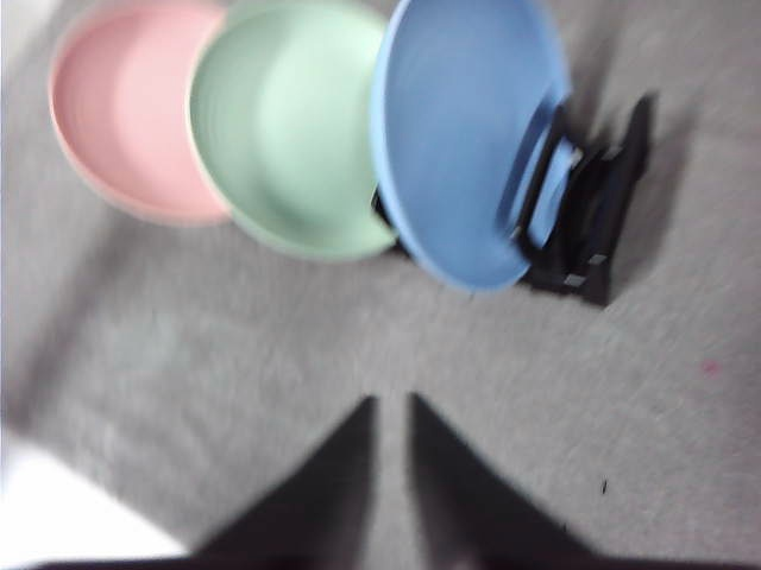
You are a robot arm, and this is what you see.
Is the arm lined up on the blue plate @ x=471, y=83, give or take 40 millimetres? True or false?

false

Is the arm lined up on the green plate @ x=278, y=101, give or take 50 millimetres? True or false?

false

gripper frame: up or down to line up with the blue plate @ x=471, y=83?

up

